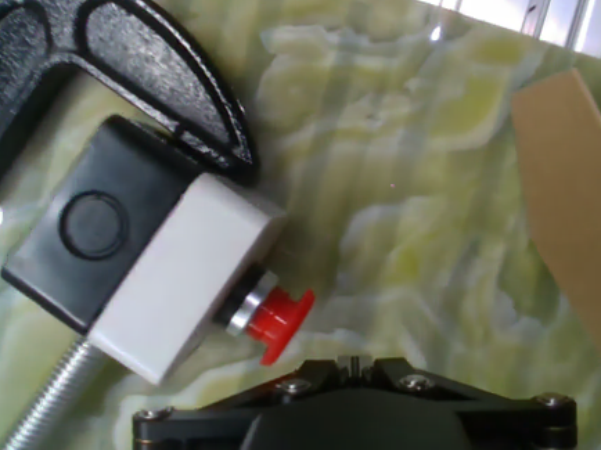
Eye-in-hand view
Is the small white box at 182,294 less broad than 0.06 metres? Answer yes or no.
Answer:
yes
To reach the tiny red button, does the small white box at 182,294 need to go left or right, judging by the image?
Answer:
right
